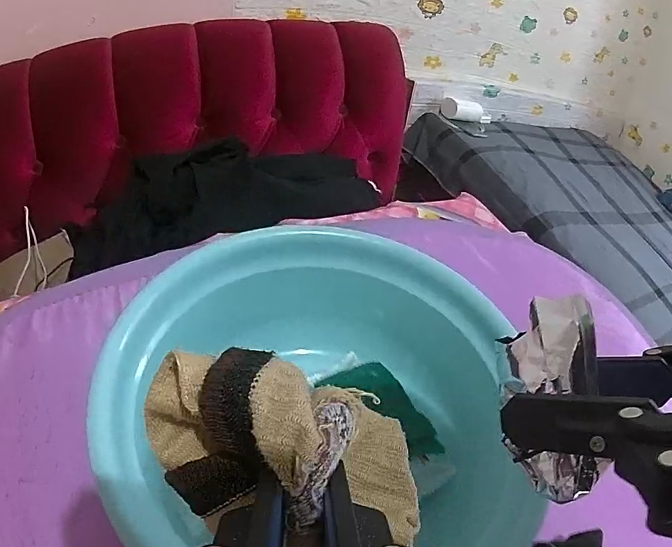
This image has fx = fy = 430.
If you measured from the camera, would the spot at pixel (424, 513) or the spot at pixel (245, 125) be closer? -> Of the two, the spot at pixel (424, 513) and the spot at pixel (245, 125), the one nearest the camera is the spot at pixel (424, 513).
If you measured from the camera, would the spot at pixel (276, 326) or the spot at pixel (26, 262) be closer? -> Of the two, the spot at pixel (276, 326) and the spot at pixel (26, 262), the one nearest the camera is the spot at pixel (276, 326).
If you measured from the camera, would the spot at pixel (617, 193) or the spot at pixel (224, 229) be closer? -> Of the two, the spot at pixel (617, 193) and the spot at pixel (224, 229), the one nearest the camera is the spot at pixel (224, 229).
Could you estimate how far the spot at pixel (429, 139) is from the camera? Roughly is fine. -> Along the camera's viewing axis, the spot at pixel (429, 139) is 1.27m out.
